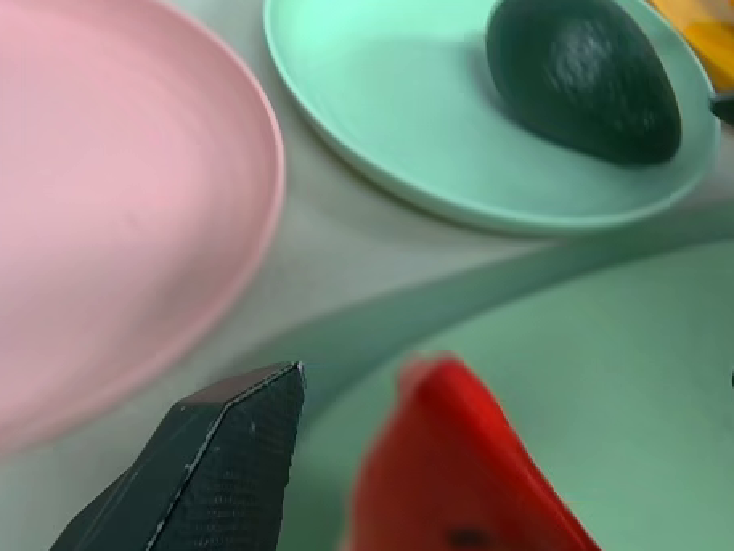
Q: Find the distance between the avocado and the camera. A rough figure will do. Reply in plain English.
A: Roughly 0.24m from the viewpoint.
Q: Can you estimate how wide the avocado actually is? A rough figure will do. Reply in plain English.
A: I'd estimate 0.08m.
